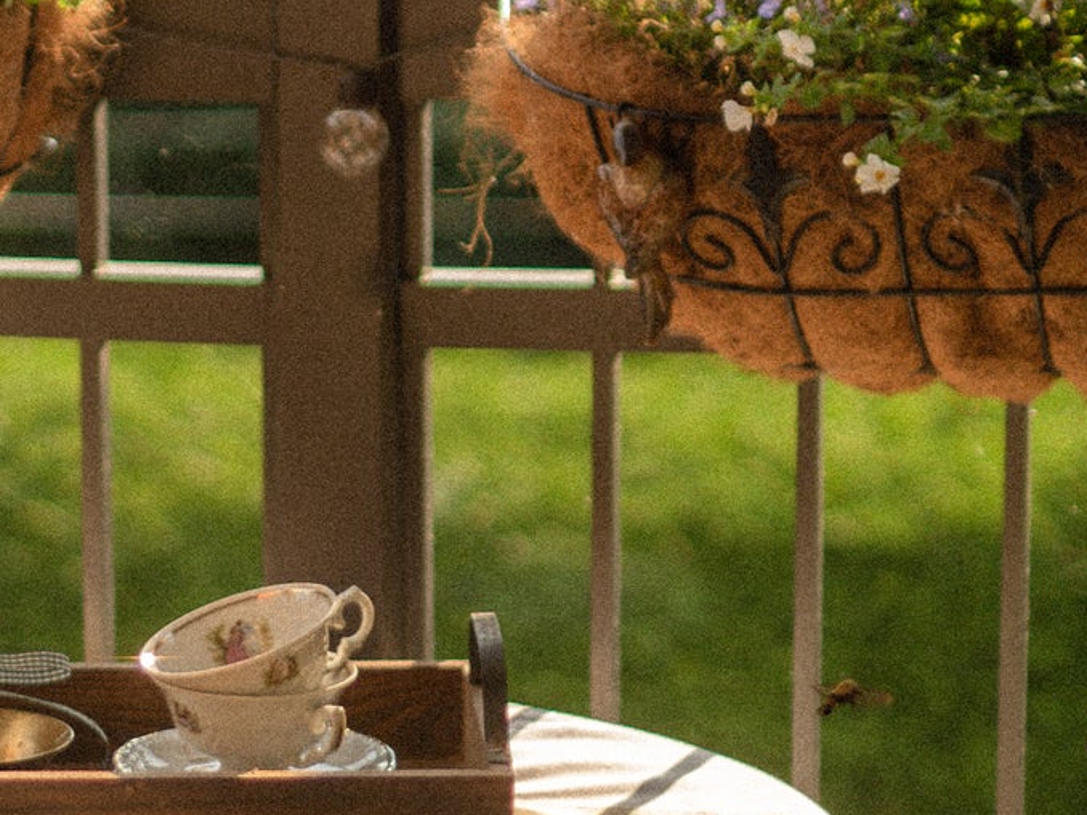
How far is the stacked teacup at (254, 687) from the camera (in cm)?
199.0
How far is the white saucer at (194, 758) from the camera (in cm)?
201.4
